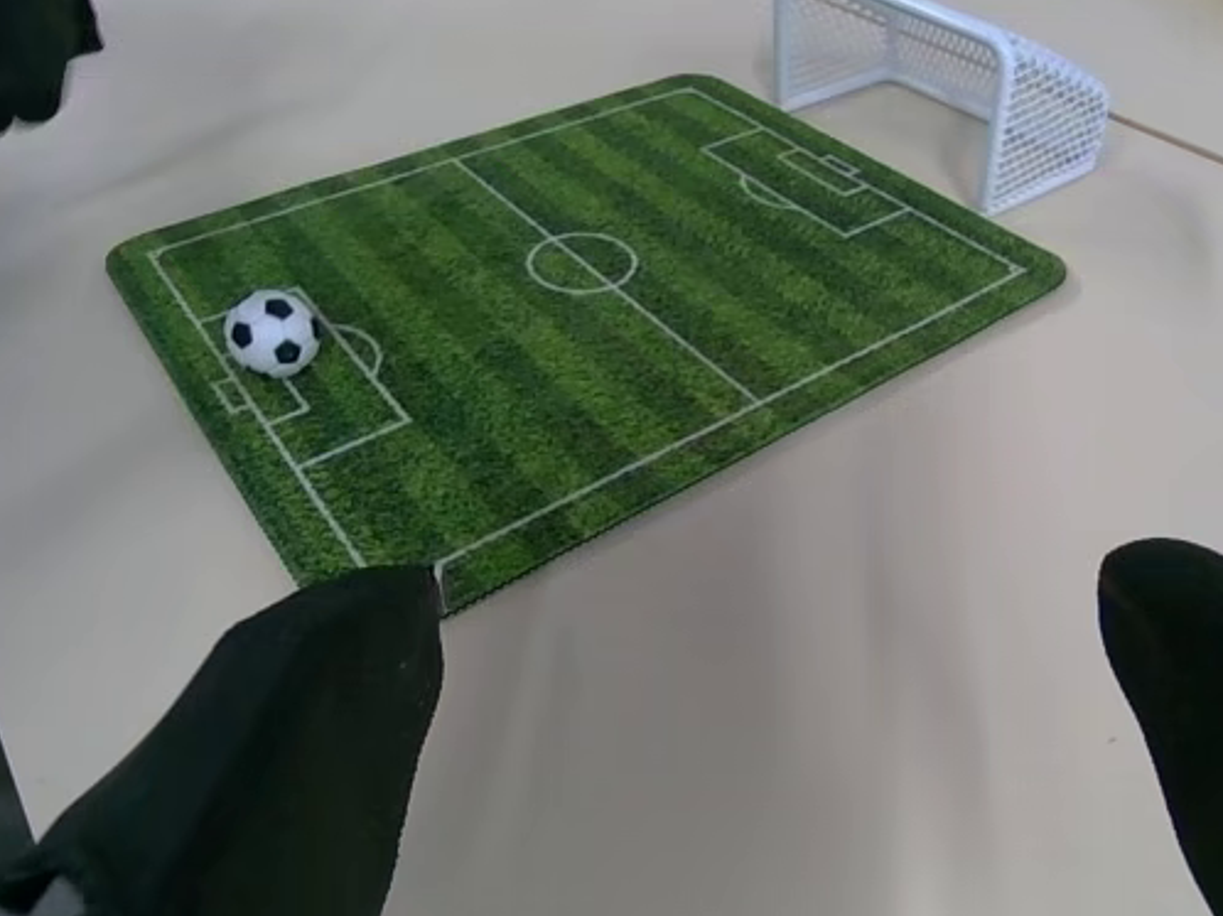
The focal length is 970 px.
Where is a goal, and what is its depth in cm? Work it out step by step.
Pixel: (949, 67)
Edges: (772, 9), (1091, 169)
Apparent size = √((1091 - 772)² + (169 - 9)²) = 357 px
Actual size ≈ 12.9 cm
Depth = focal length × actual size / apparent size = 970 × 12.9 / 357 = 35.1 cm
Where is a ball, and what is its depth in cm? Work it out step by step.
Pixel: (273, 327)
Edges: (224, 335), (315, 335)
Apparent size = 315 - 224 = 91 px
Actual size ≈ 2.2 cm
Depth = focal length × actual size / apparent size = 970 × 2.2 / 91 = 23.5 cm
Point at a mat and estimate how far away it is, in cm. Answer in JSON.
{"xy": [578, 308], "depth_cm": 27.9}
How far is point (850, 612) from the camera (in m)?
0.202
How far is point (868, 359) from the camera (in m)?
0.264
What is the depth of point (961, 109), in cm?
37.7
